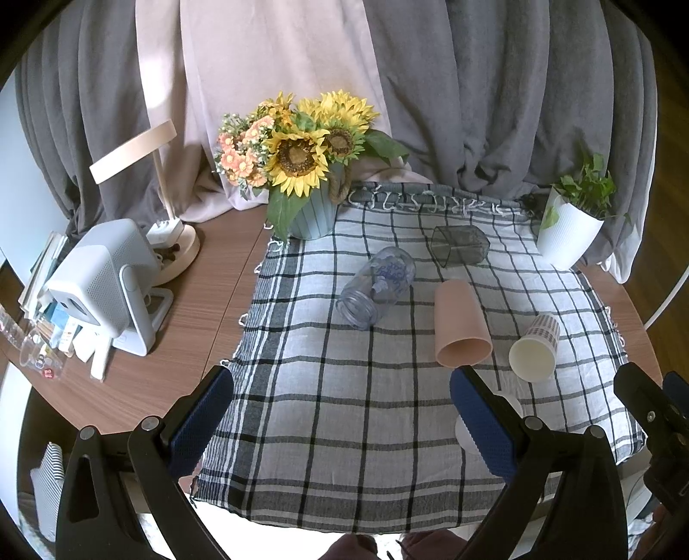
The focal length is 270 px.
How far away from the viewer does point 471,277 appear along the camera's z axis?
425mm

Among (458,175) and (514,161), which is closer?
(514,161)

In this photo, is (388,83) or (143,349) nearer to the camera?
(143,349)

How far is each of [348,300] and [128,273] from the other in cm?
31.3

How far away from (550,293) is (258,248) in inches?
23.06

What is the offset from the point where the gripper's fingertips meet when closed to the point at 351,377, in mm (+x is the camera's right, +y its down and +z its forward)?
(13, 72, 189)

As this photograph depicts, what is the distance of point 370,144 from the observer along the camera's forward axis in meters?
0.41

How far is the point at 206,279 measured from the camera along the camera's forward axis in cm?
45.2

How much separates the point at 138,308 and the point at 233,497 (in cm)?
28.6

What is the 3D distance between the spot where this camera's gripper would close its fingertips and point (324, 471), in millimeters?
198

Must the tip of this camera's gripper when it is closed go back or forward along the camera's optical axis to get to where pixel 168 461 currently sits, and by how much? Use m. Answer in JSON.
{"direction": "back", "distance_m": 0.077}

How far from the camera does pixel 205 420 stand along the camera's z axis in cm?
7.8

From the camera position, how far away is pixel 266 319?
37.9cm

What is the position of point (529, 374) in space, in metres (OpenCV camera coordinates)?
(0.261, 0.113, 0.285)

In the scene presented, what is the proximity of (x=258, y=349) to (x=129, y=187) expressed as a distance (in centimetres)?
63.3

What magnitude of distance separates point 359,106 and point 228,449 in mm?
523

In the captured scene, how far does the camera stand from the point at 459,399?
3.75 inches

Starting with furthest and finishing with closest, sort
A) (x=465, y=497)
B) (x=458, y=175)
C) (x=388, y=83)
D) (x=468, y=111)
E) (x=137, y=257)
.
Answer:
(x=458, y=175) > (x=388, y=83) > (x=468, y=111) > (x=137, y=257) > (x=465, y=497)

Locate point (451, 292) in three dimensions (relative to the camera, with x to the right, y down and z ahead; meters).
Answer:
(0.146, 0.000, 0.331)

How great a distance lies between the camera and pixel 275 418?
0.28 metres

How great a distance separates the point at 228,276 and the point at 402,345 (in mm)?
326

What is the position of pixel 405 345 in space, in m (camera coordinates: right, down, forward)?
(0.087, 0.072, 0.347)

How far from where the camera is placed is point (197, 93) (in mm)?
365

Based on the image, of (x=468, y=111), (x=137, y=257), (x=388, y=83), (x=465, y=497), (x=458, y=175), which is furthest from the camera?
(x=458, y=175)

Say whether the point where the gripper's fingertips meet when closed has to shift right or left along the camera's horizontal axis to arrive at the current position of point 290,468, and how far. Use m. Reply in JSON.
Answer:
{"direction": "left", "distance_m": 0.056}

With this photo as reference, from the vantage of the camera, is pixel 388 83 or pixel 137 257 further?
pixel 388 83

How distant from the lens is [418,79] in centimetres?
35.6
